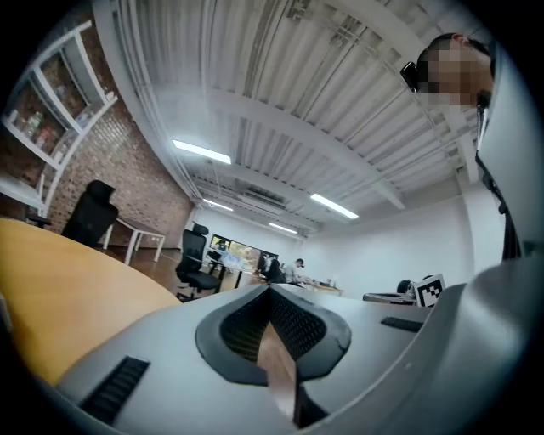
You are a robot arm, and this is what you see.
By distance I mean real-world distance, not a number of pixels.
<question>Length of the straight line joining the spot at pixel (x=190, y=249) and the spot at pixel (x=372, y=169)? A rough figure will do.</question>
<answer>10ft</answer>
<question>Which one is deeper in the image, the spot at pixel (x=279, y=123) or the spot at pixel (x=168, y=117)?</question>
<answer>The spot at pixel (x=168, y=117)</answer>
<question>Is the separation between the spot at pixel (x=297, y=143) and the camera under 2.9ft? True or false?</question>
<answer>False</answer>
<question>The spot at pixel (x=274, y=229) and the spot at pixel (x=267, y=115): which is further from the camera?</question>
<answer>The spot at pixel (x=274, y=229)</answer>
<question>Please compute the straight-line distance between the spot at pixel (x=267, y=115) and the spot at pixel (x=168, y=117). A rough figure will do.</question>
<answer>7ft</answer>
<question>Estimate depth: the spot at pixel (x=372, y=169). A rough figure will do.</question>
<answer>6ft</answer>
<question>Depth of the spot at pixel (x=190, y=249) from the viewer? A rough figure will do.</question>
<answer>5ft</answer>
